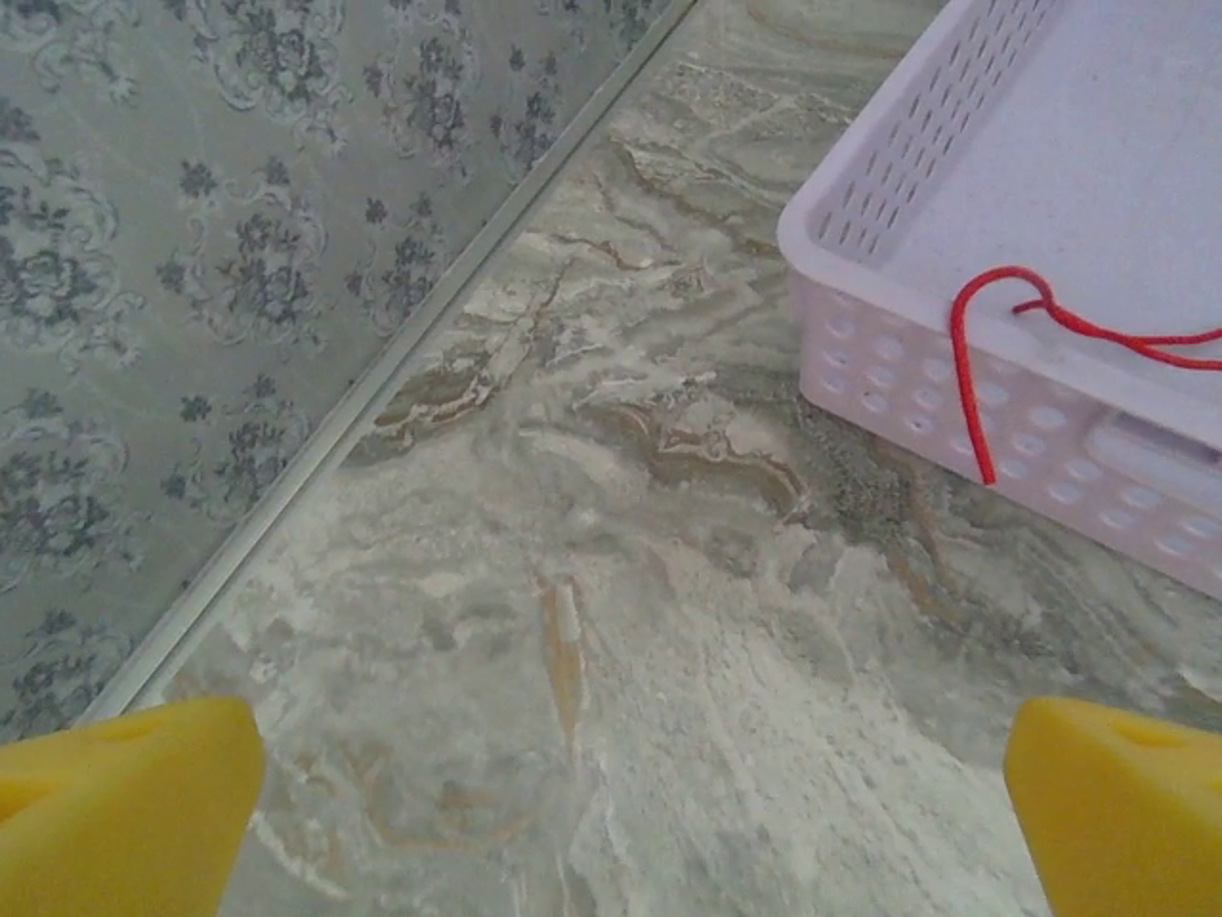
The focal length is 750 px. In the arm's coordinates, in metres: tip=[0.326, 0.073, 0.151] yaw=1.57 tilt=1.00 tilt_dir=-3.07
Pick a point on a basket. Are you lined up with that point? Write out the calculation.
Basket: at (1041, 134)
Where the gripper would land if lowered straight down: (687, 835)
Error right in the picture ≈ 0.160 m
Error up in the picture ≈ 0.259 m
Picture right, in the arm's axes = (cos(yaw), sin(yaw)) = (cos(1.57), sin(1.57)) = (0.001, 1.000)
Picture up, in the arm's axes = (-sin(yaw), cos(yaw)) = (-1.000, 0.001)
Move = error right × picture right + error up × picture up = 0.160 × (0.001, 1.000) + 0.259 × (-1.000, 0.001) = (-0.259, 0.160) m
Goal = tip + move = (0.326, 0.073) + (-0.259, 0.160) = (0.067, 0.233) m
Length of the move = √((-0.259)² + 0.160²) = 0.304 m
Lined up (within 0.02 m)? 0.304 ≥ 0.02, so no
